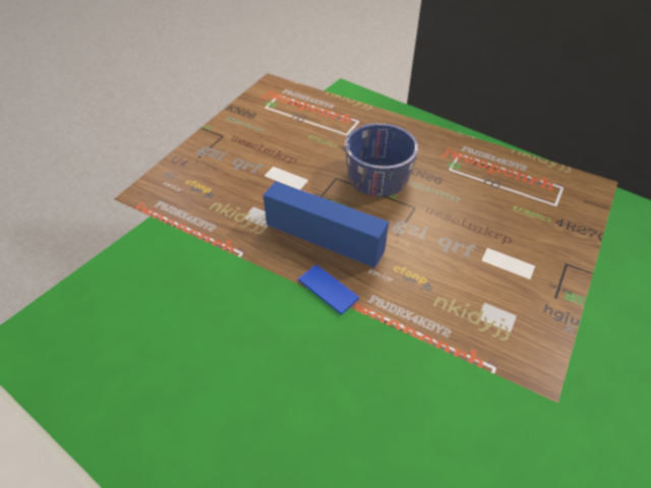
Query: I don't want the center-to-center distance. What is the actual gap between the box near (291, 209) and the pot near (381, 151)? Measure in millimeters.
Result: 83 mm
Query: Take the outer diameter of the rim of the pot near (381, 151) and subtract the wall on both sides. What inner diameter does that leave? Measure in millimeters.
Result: 96 mm
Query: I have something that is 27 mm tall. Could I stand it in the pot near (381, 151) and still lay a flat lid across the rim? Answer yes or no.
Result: Yes
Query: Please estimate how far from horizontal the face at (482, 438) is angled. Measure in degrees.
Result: 0°
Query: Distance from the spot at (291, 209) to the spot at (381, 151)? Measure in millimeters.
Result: 216 mm
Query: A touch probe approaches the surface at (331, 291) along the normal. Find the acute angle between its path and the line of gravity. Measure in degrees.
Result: 0°
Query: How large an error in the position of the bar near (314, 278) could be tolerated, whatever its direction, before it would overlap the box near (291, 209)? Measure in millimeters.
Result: 33 mm
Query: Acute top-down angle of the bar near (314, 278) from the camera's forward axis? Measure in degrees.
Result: 46°
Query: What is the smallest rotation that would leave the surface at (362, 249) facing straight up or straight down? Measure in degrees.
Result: 90°
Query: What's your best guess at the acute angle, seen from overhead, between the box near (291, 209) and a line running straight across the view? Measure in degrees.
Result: 27°
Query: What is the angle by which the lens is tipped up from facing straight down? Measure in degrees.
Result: 42°
